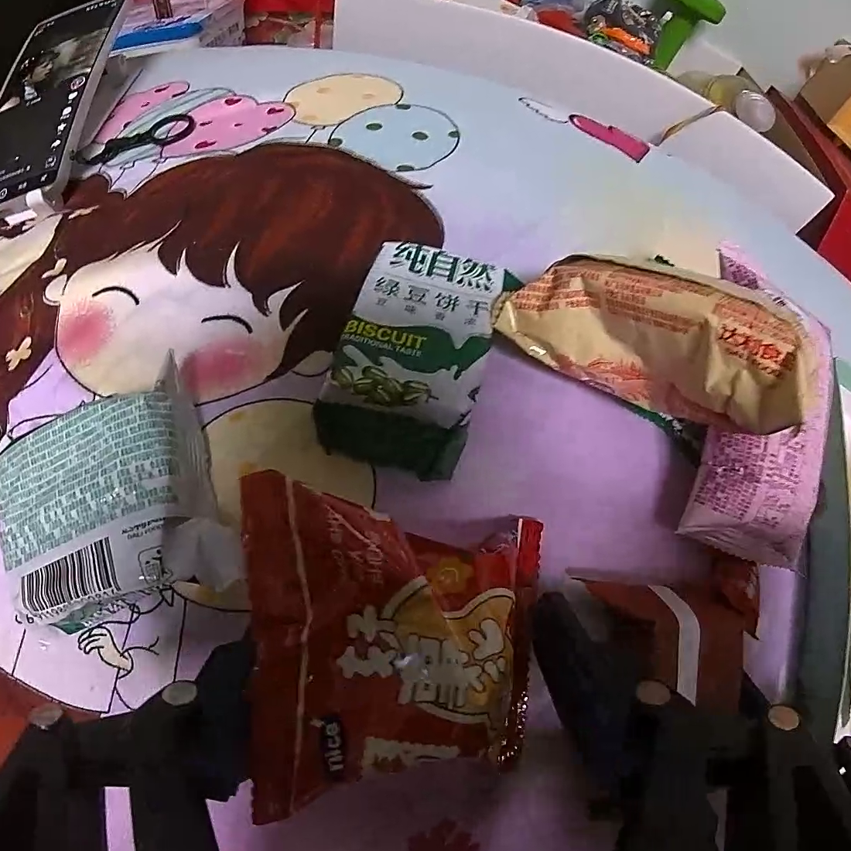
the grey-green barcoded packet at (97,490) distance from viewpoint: 9.7 centimeters
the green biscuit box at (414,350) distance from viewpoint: 12.4 centimeters
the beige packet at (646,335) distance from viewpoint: 10.9 centimeters
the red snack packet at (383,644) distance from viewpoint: 9.7 centimeters
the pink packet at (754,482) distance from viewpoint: 11.6 centimeters
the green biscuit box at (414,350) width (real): 4.0 centimeters
